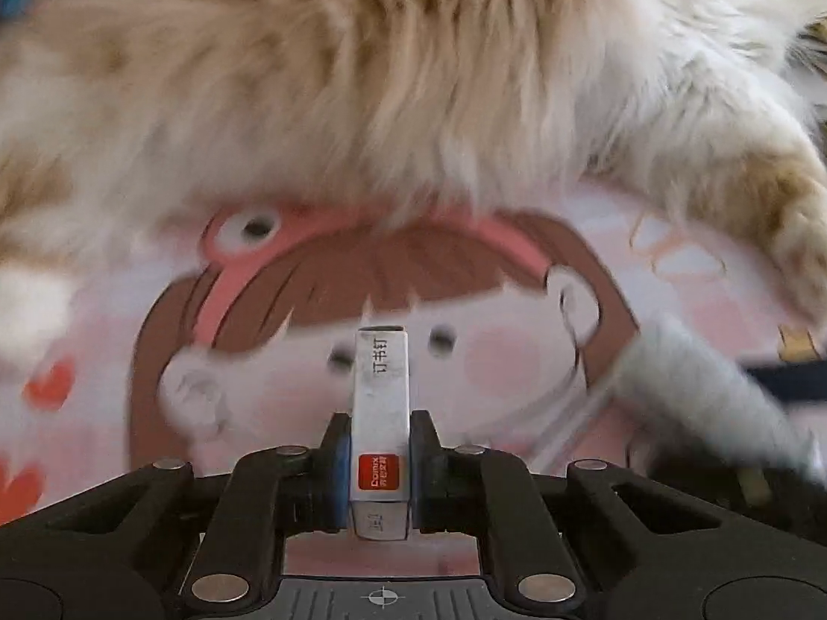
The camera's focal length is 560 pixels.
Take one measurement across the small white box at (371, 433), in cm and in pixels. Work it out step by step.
Real size ≈ 1.3 cm
Edge pixels: (350, 433), (409, 433)
Size in pixels = 409 - 350 = 59 px
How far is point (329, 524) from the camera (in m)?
0.096
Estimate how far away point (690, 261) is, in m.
0.222
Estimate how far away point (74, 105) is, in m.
0.201
